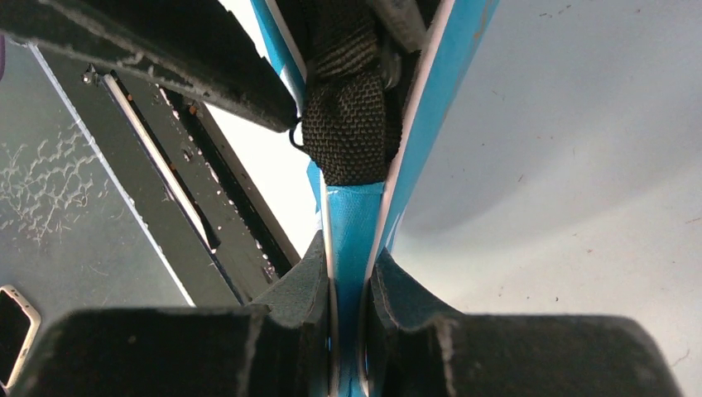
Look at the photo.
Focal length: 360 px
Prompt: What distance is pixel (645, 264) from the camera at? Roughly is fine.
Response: 26 centimeters

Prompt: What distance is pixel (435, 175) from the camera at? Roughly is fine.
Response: 30 centimeters

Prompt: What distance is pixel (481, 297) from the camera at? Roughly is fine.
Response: 30 centimeters

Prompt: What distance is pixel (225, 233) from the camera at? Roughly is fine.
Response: 38 centimeters

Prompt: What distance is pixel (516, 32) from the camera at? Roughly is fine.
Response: 26 centimeters

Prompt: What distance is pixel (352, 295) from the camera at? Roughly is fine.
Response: 10 centimeters

